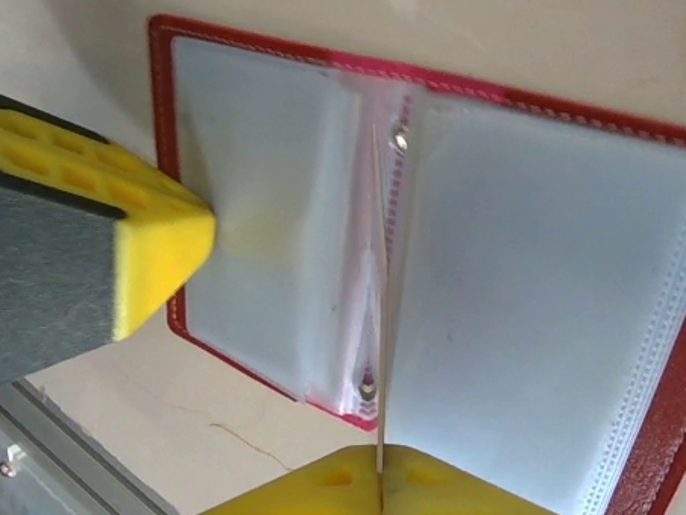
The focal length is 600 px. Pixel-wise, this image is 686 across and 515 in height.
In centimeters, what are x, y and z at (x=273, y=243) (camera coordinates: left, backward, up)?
(1.9, -16.3, 0.4)

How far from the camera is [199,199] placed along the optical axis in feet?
0.569

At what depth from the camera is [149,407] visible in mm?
240

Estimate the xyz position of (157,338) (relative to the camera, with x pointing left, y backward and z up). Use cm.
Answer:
(6.8, -22.1, -2.9)

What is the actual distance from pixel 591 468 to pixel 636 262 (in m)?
0.049

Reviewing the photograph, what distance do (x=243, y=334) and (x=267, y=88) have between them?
79mm

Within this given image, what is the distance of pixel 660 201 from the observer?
0.104 meters

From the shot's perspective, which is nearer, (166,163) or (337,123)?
(337,123)

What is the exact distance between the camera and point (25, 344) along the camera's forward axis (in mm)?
143

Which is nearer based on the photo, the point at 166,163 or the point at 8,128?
the point at 8,128

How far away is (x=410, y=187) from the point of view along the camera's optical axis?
0.433 feet

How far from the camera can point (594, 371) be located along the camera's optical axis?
0.394ft

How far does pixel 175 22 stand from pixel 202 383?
0.120 meters

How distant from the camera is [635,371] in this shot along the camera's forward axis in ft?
0.381

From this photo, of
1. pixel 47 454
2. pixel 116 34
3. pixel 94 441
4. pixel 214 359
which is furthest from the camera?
pixel 47 454

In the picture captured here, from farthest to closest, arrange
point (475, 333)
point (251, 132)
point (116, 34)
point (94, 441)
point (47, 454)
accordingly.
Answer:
point (47, 454) > point (94, 441) > point (116, 34) > point (251, 132) > point (475, 333)

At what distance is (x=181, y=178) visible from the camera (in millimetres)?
179

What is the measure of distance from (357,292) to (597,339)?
6.0cm

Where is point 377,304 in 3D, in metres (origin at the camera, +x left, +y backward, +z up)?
(-0.009, -0.152, -0.012)

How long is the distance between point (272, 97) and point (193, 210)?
4.0cm

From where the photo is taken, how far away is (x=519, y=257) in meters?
0.121

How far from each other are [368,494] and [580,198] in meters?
0.069

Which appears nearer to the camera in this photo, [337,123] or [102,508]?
[337,123]
